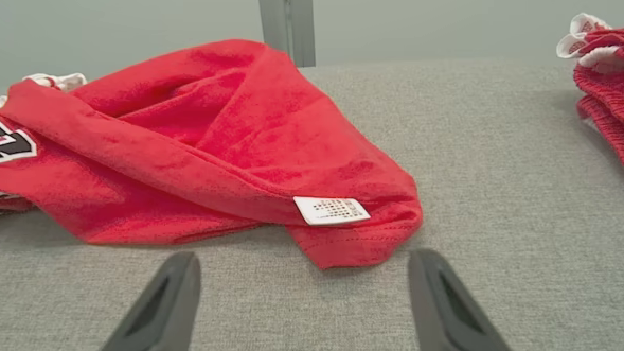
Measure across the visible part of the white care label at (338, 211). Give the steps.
Physical span: about 3.0 cm
Opposite edges: (300, 210), (368, 213)
Span in the image = sqrt((368 - 300)^2 + (213 - 210)^2) = 68 px
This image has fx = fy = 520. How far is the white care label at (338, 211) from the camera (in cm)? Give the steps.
Depth = focal length * physical span / span in the image = 520 * 3.0 / 68 = 22.9 cm
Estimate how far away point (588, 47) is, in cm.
32.4
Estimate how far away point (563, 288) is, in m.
0.23
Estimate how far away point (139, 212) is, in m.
0.28
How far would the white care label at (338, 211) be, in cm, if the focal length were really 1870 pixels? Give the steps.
Depth = focal length * physical span / span in the image = 1870 * 3.0 / 68 = 82.5 cm
